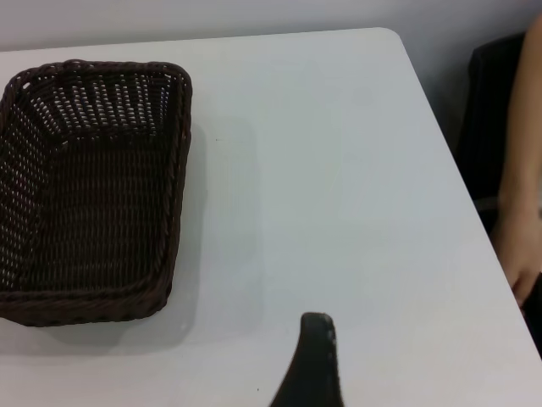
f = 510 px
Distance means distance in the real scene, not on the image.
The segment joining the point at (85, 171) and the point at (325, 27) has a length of 43.8 centimeters.
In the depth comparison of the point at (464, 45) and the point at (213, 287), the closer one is the point at (213, 287).
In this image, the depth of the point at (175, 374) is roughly 47.3 centimeters.
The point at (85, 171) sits 61.0 centimeters from the camera.
